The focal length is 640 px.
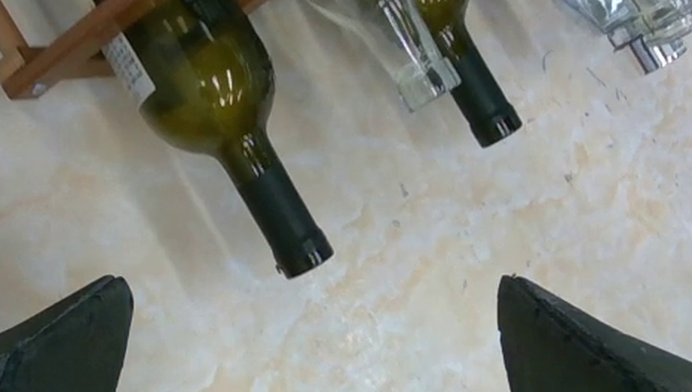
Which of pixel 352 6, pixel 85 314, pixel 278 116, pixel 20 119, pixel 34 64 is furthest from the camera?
pixel 278 116

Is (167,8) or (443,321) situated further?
(443,321)

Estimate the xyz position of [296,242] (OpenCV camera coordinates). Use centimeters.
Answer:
(-2.6, 2.4, 33.1)

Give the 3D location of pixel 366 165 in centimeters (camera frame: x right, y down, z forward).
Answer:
(1.3, -2.1, 45.7)

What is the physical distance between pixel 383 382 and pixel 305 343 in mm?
61

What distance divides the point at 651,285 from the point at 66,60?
47.9 cm

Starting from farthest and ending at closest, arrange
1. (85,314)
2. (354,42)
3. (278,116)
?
(354,42) > (278,116) > (85,314)

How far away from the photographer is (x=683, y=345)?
1.786 feet

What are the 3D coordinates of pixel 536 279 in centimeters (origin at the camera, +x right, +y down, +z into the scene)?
(14.4, 6.4, 49.7)

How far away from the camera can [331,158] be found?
17.58 inches

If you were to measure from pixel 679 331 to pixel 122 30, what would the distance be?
1.627ft

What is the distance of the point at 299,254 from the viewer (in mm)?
331

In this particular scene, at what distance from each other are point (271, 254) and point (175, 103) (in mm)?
137

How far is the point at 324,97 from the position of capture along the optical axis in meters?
0.45

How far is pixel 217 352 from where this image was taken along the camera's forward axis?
385 millimetres

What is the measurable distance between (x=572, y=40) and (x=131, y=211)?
15.82 inches

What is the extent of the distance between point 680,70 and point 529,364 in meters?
0.58

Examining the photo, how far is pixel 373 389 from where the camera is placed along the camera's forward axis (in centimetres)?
42.2

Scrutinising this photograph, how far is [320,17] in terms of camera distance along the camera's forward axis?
46.7 cm

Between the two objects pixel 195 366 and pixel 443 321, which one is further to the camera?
pixel 443 321

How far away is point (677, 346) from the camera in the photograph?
541 millimetres

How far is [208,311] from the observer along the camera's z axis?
38.8cm

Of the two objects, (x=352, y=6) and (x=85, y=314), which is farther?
(x=352, y=6)
